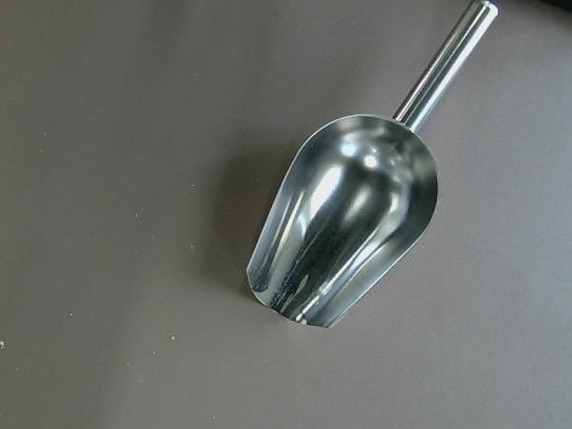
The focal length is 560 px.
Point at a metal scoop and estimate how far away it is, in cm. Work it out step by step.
Location: (354, 204)
Endpoints: (323, 127), (436, 183)
Apparent size = √((436 - 323)² + (183 - 127)²) = 126 px
True size ≈ 8.0 cm
Distance from the camera = focal length · true size / apparent size = 560 · 8.0 / 126 = 35.6 cm
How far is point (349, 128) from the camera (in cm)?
35.8
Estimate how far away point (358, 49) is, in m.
0.400
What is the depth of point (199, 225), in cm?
38.7
